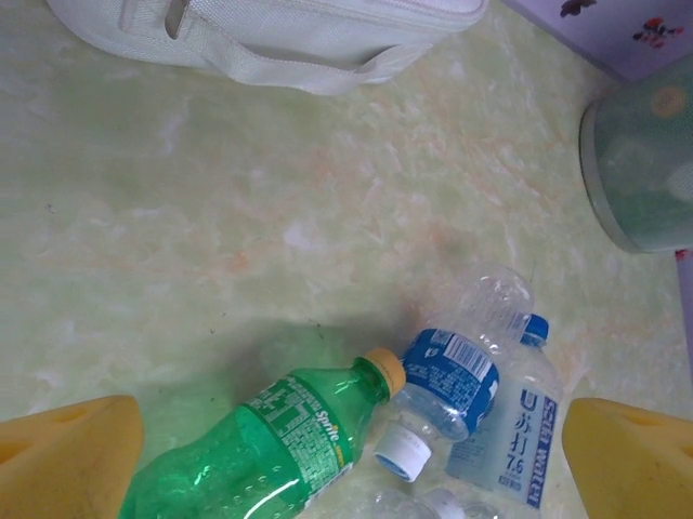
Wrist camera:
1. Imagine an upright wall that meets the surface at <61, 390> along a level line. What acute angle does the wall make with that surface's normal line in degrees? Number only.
0
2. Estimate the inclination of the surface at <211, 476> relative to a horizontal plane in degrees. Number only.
39
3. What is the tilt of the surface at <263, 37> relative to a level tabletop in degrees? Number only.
88
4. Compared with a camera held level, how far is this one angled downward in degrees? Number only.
55
